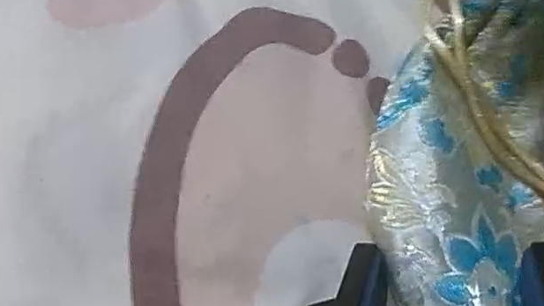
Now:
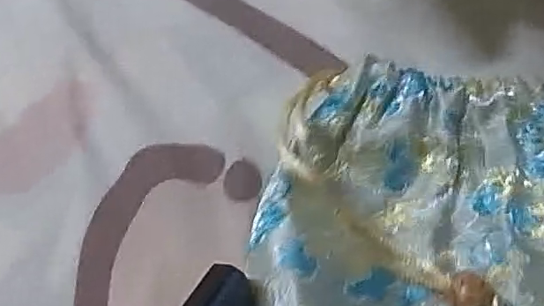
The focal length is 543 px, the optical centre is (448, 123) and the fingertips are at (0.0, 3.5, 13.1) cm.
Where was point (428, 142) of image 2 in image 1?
[543, 61]
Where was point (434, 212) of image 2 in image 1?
[540, 125]
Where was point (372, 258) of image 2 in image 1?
[488, 153]
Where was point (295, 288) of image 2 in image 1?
[434, 165]
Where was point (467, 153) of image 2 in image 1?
out of view
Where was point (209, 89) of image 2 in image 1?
out of view
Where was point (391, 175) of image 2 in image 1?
[509, 83]
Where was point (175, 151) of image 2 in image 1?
[283, 17]
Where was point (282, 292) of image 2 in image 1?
[419, 166]
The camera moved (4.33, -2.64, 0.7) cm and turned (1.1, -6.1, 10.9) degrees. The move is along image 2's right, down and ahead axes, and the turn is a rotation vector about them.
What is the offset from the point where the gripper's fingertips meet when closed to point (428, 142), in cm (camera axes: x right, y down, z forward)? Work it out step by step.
Same point in image 1: (543, 61)
Lens distortion: small
With the camera's turn undone = (543, 61) rotated by (-1.1, 6.1, -10.9) degrees = (590, 47)
Disparity in x = 590 − 428 = 162 px
Pixels from centre = 590 − 448 = 142 px
Depth = (focal length × move right − pixels from centre × move ahead) ÷ disparity = (543 × 4.33 − 142 × 0.7) ÷ 162 = (2351.19 − 99.4) ÷ 162 = 2251.79 ÷ 162 = 13.9 cm
Right of the camera = (x − centre x) × depth ÷ focal length = (428 − 448) × 13.9 ÷ 543 = -0.5 cm
Down from the camera = (y − centre y) × depth ÷ focal length = (142 − 123) × 13.9 ÷ 543 = 0.5 cm
From the fingertips = (right, down, depth) − fingertips = (-0.5, 0.5, 13.9) − (0.0, 3.5, 13.1) = (-0.5, -3.0, 0.8) cm
Between the fingers? no
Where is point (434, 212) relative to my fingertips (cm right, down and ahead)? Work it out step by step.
Same point in image 1: (540, 125)
Lens distortion: small
With the camera's turn undone = (540, 125) rotated by (-1.1, 6.1, -10.9) degrees = (600, 112)
Disparity in x = 600 − 434 = 166 px
Pixels from centre = 600 − 448 = 152 px
Depth = (focal length × move right − pixels from centre × move ahead) ÷ disparity = (543 × 4.33 − 152 × 0.7) ÷ 166 = (2351.19 − 106.4) ÷ 166 = 2244.79 ÷ 166 = 13.5 cm
Right of the camera = (x − centre x) × depth ÷ focal length = (434 − 448) × 13.5 ÷ 543 = -0.3 cm
Down from the camera = (y − centre y) × depth ÷ focal length = (212 − 123) × 13.5 ÷ 543 = 2.2 cm
From the fingertips = (right, down, depth) − fingertips = (-0.3, 2.2, 13.5) − (0.0, 3.5, 13.1) = (-0.3, -1.3, 0.4) cm
Between the fingers? maybe
